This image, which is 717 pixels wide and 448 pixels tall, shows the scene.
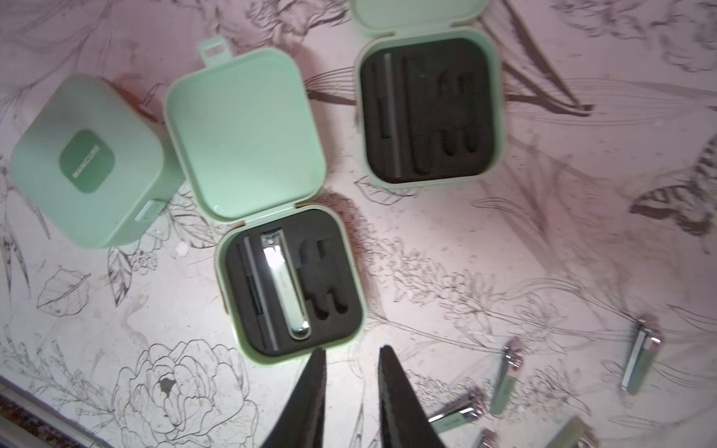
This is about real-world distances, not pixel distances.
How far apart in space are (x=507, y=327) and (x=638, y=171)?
0.155m

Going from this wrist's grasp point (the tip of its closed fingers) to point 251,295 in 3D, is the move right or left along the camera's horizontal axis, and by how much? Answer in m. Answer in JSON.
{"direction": "left", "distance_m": 0.084}

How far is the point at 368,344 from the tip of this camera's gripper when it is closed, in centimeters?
12.8

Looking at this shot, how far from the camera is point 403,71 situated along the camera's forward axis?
196 mm

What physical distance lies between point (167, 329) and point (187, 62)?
0.220 meters

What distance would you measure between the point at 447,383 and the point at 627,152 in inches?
8.92

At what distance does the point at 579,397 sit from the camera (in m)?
0.203

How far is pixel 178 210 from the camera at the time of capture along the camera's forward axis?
0.222m

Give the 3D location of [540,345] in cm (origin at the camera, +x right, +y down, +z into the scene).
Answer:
(15.3, 9.6, 20.5)

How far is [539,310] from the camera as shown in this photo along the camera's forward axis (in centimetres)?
20.5

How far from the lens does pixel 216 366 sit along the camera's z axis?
8.71 inches

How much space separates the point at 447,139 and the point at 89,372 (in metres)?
0.366

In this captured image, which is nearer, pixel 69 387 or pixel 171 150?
pixel 171 150

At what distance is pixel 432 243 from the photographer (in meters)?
0.209

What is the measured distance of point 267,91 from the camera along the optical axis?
0.192m

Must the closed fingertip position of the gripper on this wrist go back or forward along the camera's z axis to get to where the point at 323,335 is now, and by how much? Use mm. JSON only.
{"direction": "forward", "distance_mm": 109}

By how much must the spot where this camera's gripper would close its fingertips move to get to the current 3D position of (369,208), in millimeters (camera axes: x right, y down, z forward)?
(14, -59, 117)

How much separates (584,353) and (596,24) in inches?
9.73

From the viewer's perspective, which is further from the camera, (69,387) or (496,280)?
(69,387)

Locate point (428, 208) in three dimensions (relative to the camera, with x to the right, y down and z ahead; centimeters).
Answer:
(6.3, -0.8, 20.9)

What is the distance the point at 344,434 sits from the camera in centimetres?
21.5

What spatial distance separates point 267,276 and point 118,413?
18.8 centimetres

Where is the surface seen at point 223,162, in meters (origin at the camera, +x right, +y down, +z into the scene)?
(-0.103, -0.042, 0.201)

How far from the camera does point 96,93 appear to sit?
0.195 metres

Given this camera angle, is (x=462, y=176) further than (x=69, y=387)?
No
